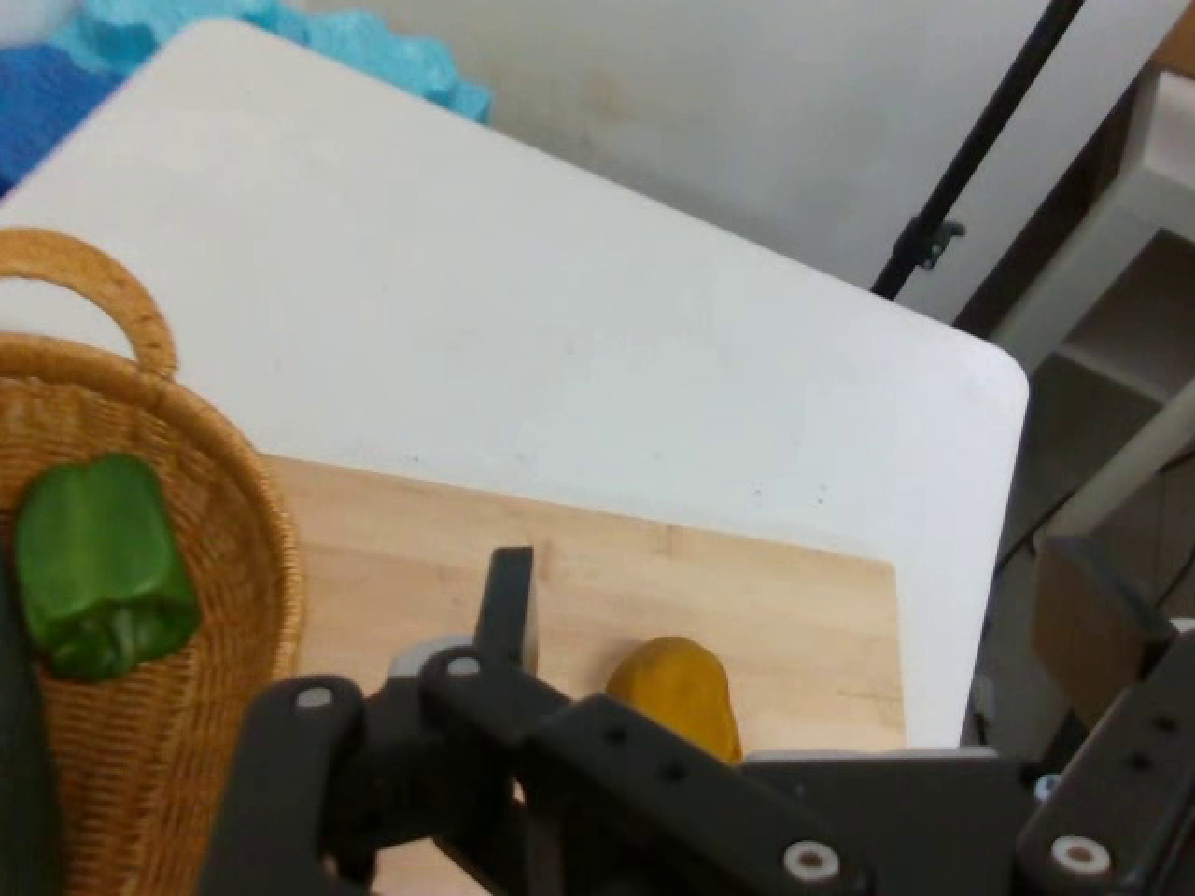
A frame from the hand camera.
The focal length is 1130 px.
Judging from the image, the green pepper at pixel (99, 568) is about 3.5 inches long.
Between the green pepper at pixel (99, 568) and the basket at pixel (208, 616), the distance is 2.7 inches.
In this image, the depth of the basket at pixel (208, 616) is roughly 20.0 inches.
